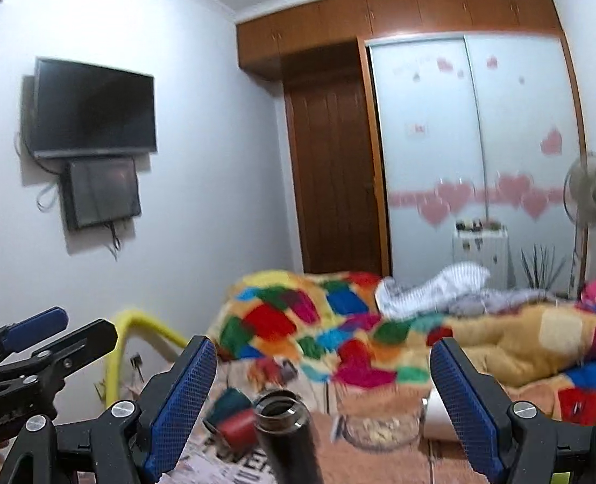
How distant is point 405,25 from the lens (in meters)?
1.941

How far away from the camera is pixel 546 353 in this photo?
1.999 ft

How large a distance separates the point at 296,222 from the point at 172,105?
5.858ft

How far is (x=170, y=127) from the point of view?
1.809 meters

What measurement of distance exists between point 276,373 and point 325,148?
256.4cm

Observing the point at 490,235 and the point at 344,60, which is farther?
the point at 344,60

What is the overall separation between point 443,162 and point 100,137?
2065 millimetres

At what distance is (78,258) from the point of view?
1.238m

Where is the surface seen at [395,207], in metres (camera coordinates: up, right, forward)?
(0.251, 0.691, 2.293)

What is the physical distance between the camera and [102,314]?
4.353 ft

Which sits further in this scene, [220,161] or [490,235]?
[220,161]

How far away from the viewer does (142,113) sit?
1.501 m

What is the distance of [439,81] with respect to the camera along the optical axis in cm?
198.1

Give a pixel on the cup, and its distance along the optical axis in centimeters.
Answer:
[291,450], 31.9 centimeters

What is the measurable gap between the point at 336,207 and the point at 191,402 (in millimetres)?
3054

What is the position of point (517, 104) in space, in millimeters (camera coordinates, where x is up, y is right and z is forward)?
(974, 1479, 1779)

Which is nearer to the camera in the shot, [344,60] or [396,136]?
[396,136]

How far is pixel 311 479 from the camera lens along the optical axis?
0.338m
